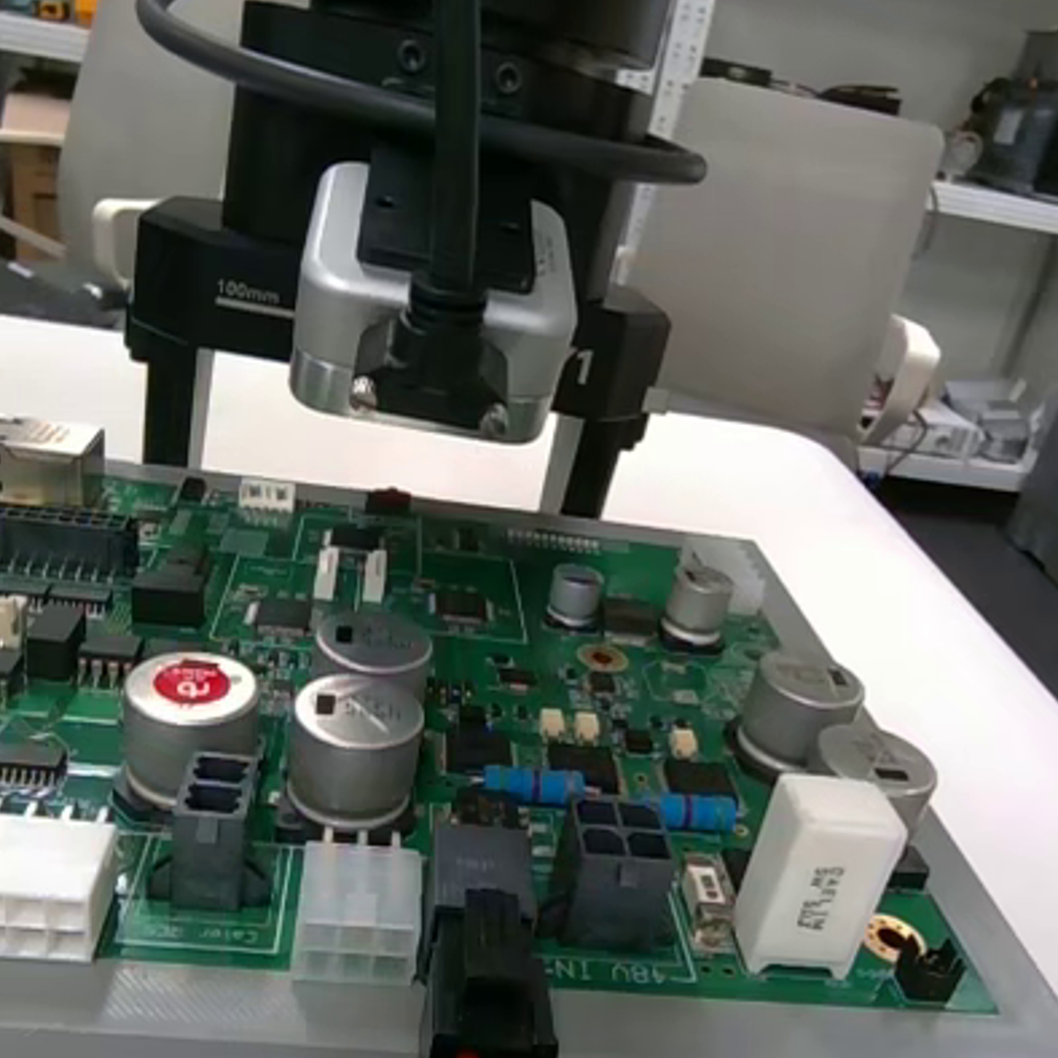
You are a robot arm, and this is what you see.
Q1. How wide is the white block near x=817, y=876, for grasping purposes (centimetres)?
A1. Approximately 1.6 centimetres.

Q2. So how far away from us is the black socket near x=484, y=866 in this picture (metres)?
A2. Maybe 0.128 metres.

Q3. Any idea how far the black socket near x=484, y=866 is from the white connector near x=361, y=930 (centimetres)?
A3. roughly 1.7 centimetres

